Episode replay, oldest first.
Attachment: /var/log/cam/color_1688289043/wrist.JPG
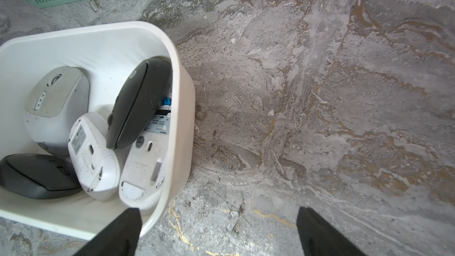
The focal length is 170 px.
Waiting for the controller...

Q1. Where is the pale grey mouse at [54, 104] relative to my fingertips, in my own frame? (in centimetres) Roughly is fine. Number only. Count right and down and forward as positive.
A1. -20, -1, 12

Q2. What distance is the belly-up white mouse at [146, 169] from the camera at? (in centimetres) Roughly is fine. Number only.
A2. 16

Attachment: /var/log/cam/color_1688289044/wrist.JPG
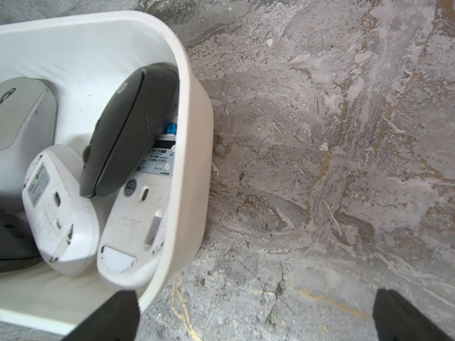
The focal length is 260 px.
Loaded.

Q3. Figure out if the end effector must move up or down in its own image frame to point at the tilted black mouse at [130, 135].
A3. up

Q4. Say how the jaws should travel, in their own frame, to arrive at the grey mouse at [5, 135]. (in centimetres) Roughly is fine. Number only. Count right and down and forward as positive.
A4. -20, -1, 13

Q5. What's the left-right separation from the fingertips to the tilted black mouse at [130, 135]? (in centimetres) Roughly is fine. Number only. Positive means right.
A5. -8

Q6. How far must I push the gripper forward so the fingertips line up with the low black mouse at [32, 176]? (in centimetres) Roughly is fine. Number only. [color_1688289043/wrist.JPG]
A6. 6

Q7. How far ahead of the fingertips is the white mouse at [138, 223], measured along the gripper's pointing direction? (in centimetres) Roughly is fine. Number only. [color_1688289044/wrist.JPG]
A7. 6

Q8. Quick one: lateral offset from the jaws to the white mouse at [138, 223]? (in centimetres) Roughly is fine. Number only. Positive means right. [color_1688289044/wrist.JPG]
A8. -7

